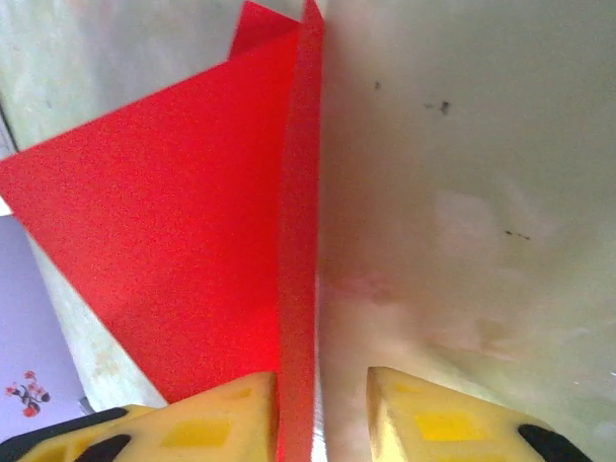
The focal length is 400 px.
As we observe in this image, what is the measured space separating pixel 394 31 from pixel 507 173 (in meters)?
0.037

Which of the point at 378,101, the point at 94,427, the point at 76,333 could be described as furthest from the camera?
the point at 76,333

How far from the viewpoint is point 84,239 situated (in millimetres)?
94

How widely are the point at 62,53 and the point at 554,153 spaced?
0.843ft

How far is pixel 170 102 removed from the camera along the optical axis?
0.092 m

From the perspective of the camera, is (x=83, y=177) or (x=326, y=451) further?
(x=326, y=451)

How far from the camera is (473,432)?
67 mm

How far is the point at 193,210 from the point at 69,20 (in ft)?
0.574

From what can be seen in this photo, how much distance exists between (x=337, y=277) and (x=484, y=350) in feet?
0.143

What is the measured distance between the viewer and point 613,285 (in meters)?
0.066

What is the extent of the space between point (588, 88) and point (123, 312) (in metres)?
0.109

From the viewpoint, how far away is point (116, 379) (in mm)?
386

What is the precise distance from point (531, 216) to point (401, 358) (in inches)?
2.09

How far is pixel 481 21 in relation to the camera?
0.227 feet

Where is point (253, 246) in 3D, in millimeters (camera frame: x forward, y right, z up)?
(105, -14, -4)

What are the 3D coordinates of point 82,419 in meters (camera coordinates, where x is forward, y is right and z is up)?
(0.136, -0.078, -0.066)

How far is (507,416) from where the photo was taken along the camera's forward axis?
2.58 inches

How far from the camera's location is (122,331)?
0.102 metres

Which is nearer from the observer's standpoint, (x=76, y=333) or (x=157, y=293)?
(x=157, y=293)

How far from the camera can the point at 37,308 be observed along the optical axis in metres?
0.586

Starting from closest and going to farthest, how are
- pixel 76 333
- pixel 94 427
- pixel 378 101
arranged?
pixel 378 101, pixel 94 427, pixel 76 333

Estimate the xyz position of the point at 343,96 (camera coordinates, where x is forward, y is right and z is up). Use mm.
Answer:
(95, 9, 32)

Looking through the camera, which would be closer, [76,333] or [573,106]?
[573,106]
